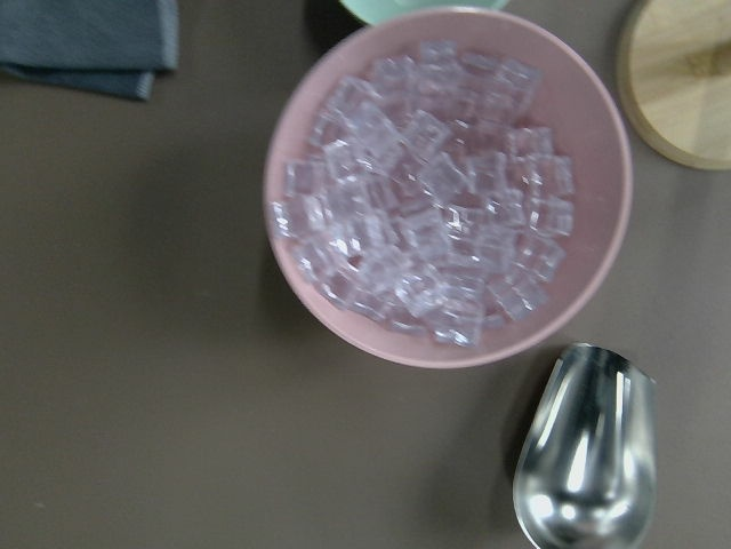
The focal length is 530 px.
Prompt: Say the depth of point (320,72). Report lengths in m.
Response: 0.315m.

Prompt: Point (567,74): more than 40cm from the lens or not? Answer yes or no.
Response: No.

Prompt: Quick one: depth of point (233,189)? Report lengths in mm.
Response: 390mm.

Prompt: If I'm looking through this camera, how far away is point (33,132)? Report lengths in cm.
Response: 38.8cm.

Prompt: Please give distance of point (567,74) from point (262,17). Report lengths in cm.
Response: 21.8cm.

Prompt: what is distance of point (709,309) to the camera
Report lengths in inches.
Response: 15.7in.

